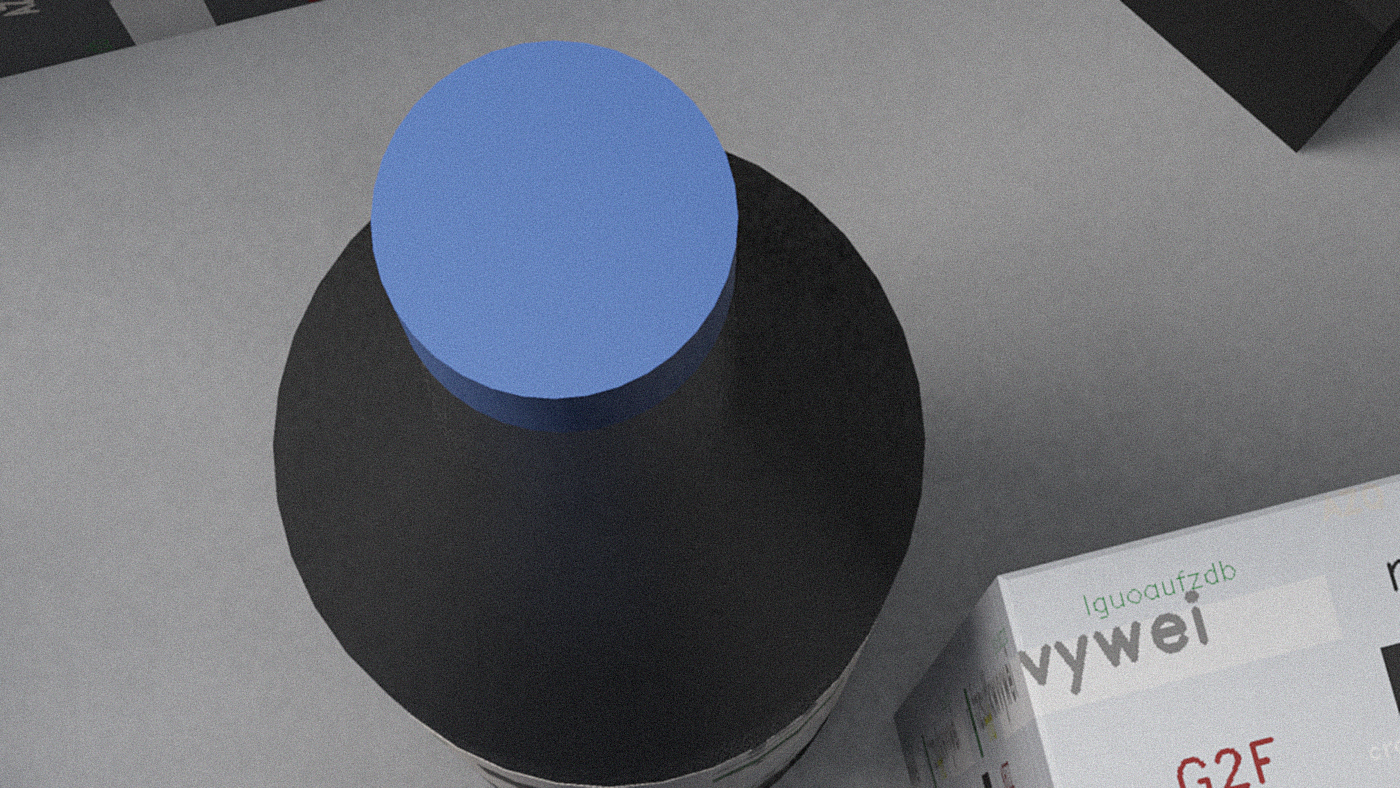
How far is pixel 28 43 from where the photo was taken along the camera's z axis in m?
0.564

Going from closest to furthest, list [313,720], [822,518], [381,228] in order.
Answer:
[381,228], [822,518], [313,720]

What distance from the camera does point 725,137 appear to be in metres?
0.578

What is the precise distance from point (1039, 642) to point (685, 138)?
0.109 m

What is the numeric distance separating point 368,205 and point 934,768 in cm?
15.0

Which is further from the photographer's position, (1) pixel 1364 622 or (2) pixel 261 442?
(2) pixel 261 442

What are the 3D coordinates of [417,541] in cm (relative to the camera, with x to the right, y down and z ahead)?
(-3.0, 1.6, 34.5)

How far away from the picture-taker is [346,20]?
22.90 inches

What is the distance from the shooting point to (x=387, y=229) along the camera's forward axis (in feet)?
0.874

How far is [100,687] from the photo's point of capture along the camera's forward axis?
1.840ft

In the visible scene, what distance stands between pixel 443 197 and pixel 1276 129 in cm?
33.3

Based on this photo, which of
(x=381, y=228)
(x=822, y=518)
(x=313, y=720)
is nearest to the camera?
(x=381, y=228)

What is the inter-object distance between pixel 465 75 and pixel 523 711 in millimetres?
113

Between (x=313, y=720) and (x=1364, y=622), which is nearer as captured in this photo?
(x=1364, y=622)

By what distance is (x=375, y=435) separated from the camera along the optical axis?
1.132 ft

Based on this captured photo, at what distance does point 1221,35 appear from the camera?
0.557 metres

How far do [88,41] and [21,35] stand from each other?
1.5 centimetres

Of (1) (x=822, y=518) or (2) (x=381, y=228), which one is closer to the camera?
(2) (x=381, y=228)

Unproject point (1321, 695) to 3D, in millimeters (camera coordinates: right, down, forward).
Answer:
(68, 33, 357)

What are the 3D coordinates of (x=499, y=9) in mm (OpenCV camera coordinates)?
(-36, -69, 582)

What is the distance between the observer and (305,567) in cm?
37.5

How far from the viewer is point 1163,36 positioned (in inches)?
22.83

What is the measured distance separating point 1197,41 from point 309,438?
0.250m
